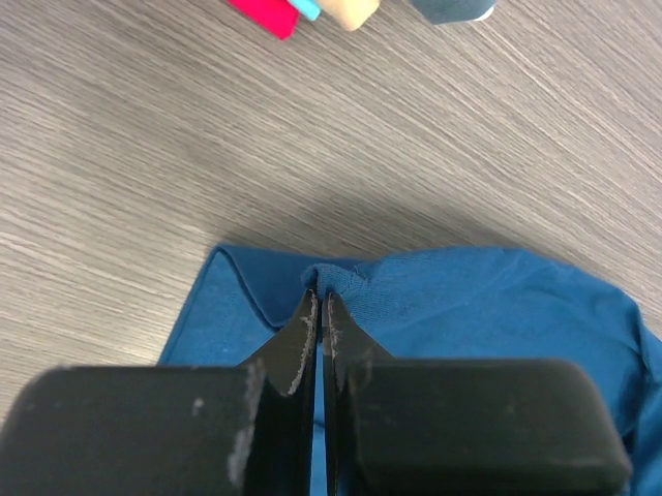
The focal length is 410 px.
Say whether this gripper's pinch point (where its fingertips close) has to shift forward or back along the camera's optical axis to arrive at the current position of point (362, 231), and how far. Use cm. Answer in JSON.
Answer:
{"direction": "forward", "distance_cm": 9.9}

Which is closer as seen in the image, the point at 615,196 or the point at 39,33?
the point at 39,33

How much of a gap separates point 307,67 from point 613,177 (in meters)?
0.246

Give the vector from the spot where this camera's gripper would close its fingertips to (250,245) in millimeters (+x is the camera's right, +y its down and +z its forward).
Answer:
(-42, -21, 79)

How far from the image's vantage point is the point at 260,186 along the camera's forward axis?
0.224 m

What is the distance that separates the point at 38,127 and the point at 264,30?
0.118 m

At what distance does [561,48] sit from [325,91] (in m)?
0.168

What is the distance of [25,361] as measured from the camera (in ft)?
0.671

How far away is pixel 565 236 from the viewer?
0.986 ft

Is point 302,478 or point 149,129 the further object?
point 149,129

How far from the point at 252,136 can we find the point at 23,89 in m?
0.105

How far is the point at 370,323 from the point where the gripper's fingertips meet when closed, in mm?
116

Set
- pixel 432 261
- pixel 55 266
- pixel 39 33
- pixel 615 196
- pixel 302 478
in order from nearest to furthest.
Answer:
1. pixel 302 478
2. pixel 39 33
3. pixel 55 266
4. pixel 432 261
5. pixel 615 196

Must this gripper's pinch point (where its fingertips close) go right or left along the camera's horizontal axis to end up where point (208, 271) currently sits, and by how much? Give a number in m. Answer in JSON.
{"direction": "left", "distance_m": 0.064}

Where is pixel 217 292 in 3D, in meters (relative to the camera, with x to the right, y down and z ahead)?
(-0.064, 0.024, 0.226)

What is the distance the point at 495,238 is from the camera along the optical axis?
28.1cm

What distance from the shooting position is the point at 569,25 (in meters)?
0.265

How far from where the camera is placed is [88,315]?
0.210 metres

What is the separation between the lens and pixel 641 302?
0.342 meters

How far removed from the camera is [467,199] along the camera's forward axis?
10.51 inches

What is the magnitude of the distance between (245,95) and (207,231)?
0.246 ft

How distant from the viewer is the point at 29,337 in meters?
0.203

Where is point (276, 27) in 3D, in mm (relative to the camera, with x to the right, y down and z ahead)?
(-27, -110, 199)

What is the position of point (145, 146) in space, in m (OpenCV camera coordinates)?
(-0.094, -0.052, 0.202)

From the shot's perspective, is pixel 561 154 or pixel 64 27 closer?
pixel 64 27

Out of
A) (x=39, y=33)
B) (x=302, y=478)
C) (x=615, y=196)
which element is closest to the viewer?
(x=302, y=478)

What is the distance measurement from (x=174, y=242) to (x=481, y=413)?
20.8 centimetres
